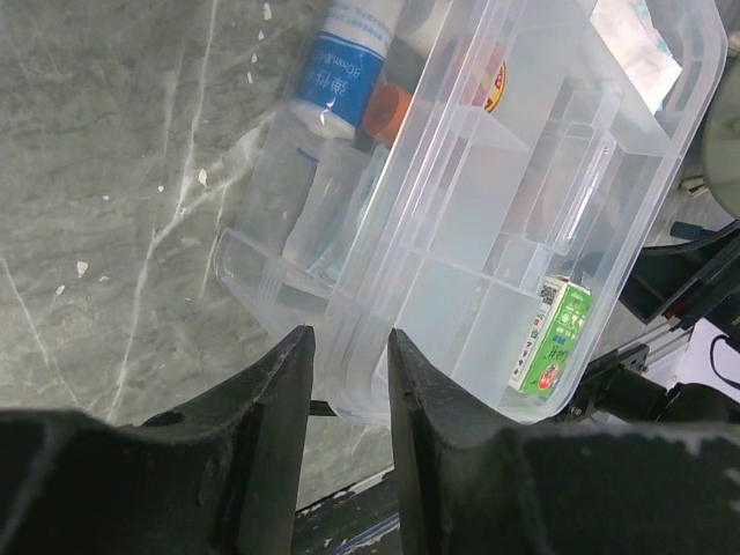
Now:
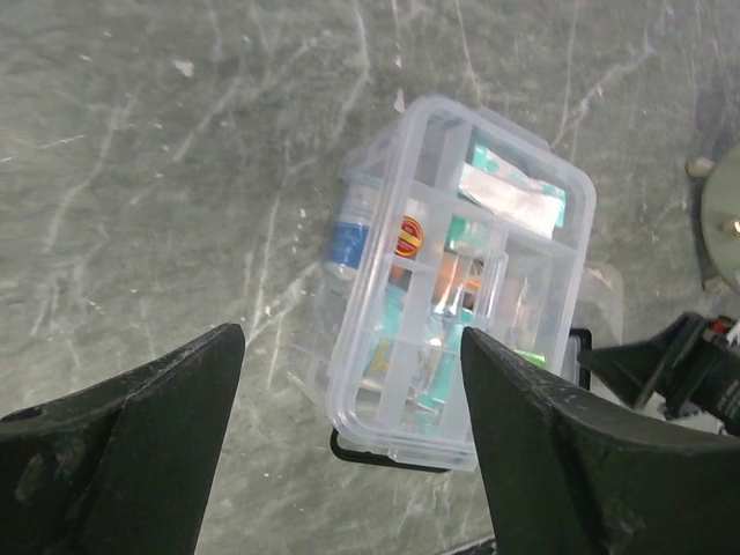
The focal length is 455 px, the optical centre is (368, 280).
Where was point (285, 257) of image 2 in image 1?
[233, 88]
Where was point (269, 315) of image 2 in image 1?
[205, 184]
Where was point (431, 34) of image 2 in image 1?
out of view
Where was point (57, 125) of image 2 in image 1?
out of view
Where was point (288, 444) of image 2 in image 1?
[228, 369]
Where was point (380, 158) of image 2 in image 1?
out of view
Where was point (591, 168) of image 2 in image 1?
hidden
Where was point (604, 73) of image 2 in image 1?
out of view
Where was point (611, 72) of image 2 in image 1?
out of view
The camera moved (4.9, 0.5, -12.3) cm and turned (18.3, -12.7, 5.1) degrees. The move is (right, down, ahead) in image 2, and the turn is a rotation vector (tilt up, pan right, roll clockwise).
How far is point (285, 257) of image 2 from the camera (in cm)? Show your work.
Match in image 1: (233, 88)
Lens distortion: small
Corrected for the turn = (233, 88) rotated by (-18.3, 12.7, -5.1) degrees = (335, 255)
Disparity in x = 335 - 285 = 50 px
Pixels from centre = 335 - 368 = -33 px
Depth = (focal length · move right - pixels from centre · move ahead) / disparity = (455 · 4.9 - (-33) · (-12.3)) / 50 = (2229.5 - 405.9) / 50 = 1823.6 / 50 = 36.5 cm
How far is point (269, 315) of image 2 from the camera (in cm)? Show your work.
Match in image 1: (205, 184)
Lens distortion: small
Corrected for the turn = (205, 184) rotated by (-18.3, 12.7, -5.1) degrees = (313, 342)
Disparity in x = 313 - 269 = 44 px
Pixels from centre = 313 - 368 = -55 px
Depth = (focal length · move right - pixels from centre · move ahead) / disparity = (455 · 4.9 - (-55) · (-12.3)) / 44 = (2229.5 - 676.5) / 44 = 1553 / 44 = 35.3 cm
